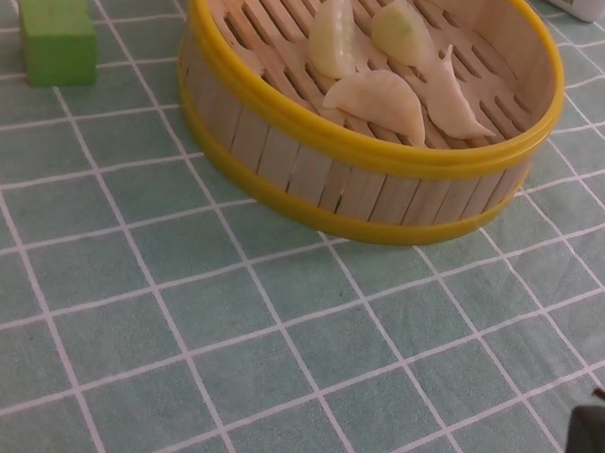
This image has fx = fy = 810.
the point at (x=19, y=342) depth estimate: 0.334 m.
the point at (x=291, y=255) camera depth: 0.399 m.
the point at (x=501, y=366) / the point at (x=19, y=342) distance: 0.219 m.
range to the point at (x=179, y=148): 0.428 m.
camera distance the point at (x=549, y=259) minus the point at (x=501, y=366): 0.058 m.
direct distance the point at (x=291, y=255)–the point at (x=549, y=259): 0.151 m.
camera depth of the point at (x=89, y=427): 0.317 m.
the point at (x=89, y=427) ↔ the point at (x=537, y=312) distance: 0.231 m.
